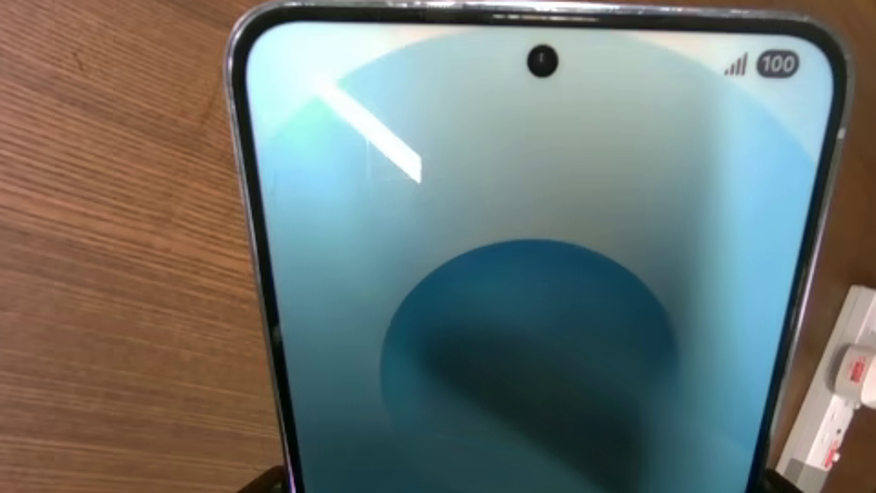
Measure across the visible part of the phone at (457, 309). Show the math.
Actual size ≈ 7.1 cm
Edge pixels: (264, 307), (800, 314)
Apparent size = √((800 - 264)² + (314 - 307)²) = 536 px
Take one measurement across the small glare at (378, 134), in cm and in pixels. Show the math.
Actual size ≈ 1.5 cm
Edge pixels: (322, 84), (420, 171)
Apparent size = √((420 - 322)² + (171 - 84)²) = 131 px
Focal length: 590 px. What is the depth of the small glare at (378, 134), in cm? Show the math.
Distance from the camera = focal length × actual size / apparent size = 590 × 1.5 / 131 = 6.8 cm
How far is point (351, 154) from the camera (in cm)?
7.0
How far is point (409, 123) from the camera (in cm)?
6.9
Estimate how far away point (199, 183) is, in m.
0.25
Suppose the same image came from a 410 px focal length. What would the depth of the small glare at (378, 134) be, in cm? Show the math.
Distance from the camera = focal length × actual size / apparent size = 410 × 1.5 / 131 = 4.7 cm
